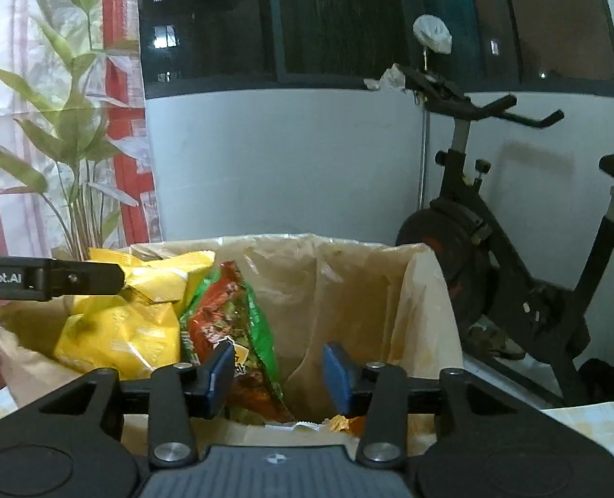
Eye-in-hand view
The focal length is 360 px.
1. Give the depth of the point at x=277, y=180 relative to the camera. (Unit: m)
~1.228 meters.
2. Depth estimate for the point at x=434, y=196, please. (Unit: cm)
~153.3 centimeters.
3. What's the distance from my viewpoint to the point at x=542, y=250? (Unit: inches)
~43.2 inches.
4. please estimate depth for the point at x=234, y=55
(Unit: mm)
~1203 millimeters.
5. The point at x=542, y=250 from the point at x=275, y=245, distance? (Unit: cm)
~118.6 centimeters.
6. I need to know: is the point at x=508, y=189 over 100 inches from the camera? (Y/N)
N.
